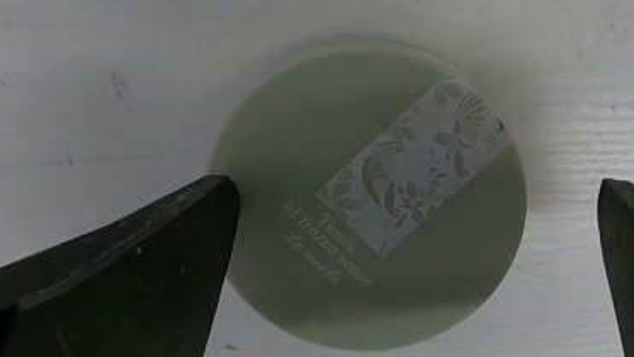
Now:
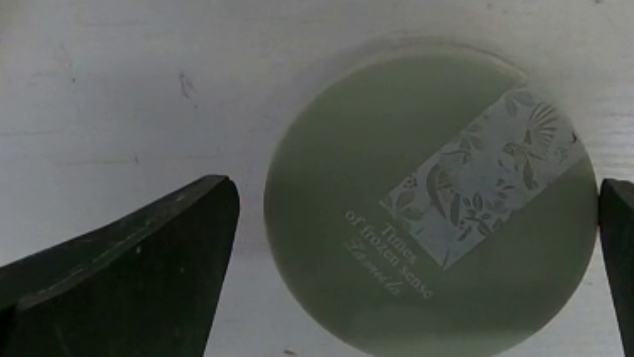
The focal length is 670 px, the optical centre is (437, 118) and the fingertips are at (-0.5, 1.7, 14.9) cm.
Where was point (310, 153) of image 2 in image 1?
[247, 150]
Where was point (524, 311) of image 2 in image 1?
[458, 295]
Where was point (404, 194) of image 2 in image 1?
[340, 185]
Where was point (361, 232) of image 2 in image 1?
[299, 223]
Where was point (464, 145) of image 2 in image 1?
[397, 136]
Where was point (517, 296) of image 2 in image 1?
[451, 281]
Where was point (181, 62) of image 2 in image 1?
[113, 62]
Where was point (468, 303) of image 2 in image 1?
[405, 288]
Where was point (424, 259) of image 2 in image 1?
[361, 247]
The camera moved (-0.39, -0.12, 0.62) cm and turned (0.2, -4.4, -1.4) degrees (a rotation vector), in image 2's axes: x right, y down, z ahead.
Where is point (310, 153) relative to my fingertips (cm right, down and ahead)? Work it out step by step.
Same point in image 1: (247, 150)
Lens distortion: small
Corrected for the turn = (247, 150) rotated by (-0.2, 4.4, 1.4) degrees = (301, 148)
Shift in x = 301 - 310 = -9 px, too small to triangulate
Estimated depth ≈ 15.0 cm
Right of the camera = (x - centre x) * depth / focal length = (310 - 437) * 15.0 / 670 = -2.8 cm
Down from the camera = (y - centre y) * depth / focal length = (153 - 118) * 15.0 / 670 = 0.8 cm
From the fingertips = (right, down, depth) - fingertips = (-2.8, 0.8, 15.0) - (-0.5, 1.7, 14.9) = (-2.3, -0.9, 0.1) cm
Would the fingertips close on that exact spot? maybe
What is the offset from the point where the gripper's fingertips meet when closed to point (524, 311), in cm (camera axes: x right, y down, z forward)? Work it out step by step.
Same point in image 1: (458, 295)
Lens distortion: small
Corrected for the turn = (458, 295) rotated by (-0.2, 4.4, 1.4) degrees = (505, 300)
Shift in x = 505 - 524 = -19 px
Pixels from centre = 505 - 437 = 68 px
Depth = (focal length * move right - pixels from centre * move ahead) / shift = (670 * (-0.39) - 68 * 0.62) / (-19) = (-261.3 - 42.16) / (-19) = -303.46 / (-19) = 16.0 cm
Right of the camera = (x - centre x) * depth / focal length = (524 - 437) * 16.0 / 670 = 2.1 cm
Down from the camera = (y - centre y) * depth / focal length = (311 - 118) * 16.0 / 670 = 4.6 cm
From the fingertips = (right, down, depth) - fingertips = (2.1, 4.6, 16.0) - (-0.5, 1.7, 14.9) = (2.6, 2.9, 1.1) cm
Would the fingertips close on that exact spot? no
